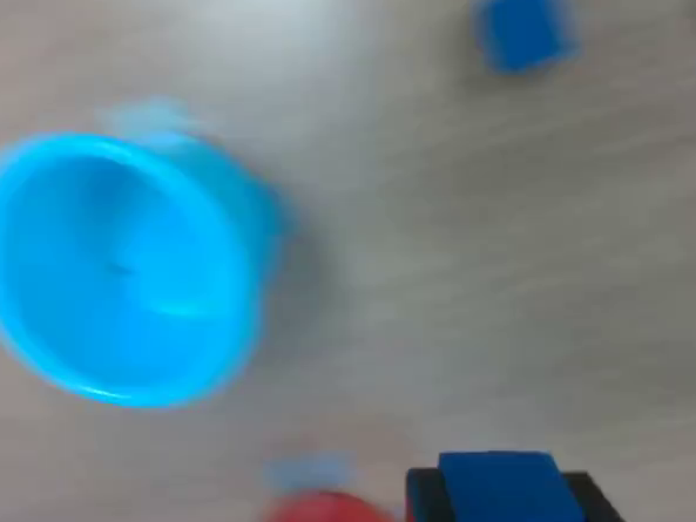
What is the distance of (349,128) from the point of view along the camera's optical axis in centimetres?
29.7

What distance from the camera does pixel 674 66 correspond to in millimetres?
270

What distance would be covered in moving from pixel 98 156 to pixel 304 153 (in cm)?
9.2

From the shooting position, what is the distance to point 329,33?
286mm

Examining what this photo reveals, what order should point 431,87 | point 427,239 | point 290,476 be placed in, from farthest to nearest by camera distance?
point 290,476 → point 427,239 → point 431,87

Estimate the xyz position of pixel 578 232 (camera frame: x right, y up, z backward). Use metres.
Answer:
(0.095, 0.012, -0.295)

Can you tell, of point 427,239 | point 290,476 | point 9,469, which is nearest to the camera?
point 427,239

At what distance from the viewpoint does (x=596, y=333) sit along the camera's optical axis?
0.308 meters

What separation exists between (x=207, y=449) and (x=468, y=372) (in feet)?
0.449

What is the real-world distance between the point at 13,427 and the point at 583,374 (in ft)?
0.931

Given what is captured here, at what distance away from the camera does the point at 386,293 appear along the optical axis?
0.317 meters

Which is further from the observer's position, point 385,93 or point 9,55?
point 9,55

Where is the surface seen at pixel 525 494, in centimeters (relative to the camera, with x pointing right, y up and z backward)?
(3.5, -4.6, -14.3)

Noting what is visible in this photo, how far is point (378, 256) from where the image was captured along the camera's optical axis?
12.30 inches

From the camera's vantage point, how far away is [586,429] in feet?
1.058

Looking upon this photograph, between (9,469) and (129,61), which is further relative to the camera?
(9,469)

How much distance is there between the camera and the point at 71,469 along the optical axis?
377mm

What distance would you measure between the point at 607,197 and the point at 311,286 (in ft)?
0.428

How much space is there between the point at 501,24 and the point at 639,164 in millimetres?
82

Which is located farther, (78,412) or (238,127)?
(78,412)

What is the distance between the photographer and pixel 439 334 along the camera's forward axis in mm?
319

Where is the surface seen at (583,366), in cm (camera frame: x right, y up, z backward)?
(10.3, -4.6, -31.3)

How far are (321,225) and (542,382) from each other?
4.75 inches
